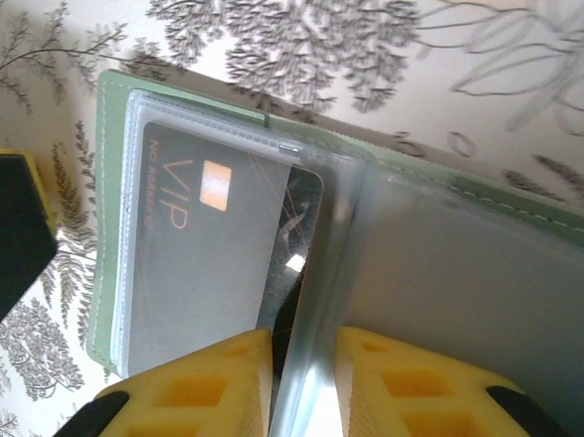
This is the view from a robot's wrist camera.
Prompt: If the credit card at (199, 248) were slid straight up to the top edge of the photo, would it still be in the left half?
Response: Yes.

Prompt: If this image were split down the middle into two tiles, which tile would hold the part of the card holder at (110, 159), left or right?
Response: Left.

